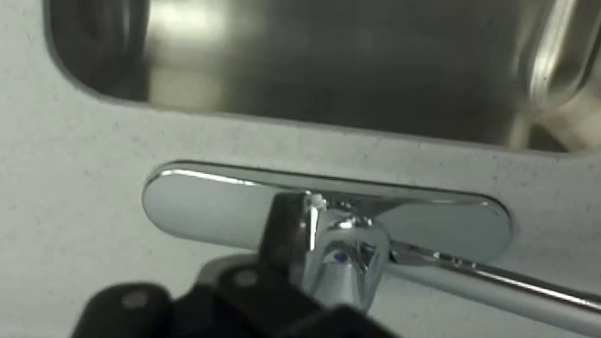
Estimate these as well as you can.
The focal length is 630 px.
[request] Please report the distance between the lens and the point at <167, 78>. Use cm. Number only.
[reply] 51.1
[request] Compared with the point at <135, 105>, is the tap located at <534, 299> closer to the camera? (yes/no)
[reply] yes
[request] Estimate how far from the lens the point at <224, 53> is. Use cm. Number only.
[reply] 53.9
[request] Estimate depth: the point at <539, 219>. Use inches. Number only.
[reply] 17.5
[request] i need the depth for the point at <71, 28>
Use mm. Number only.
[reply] 429
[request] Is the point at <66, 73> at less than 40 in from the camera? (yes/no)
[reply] yes
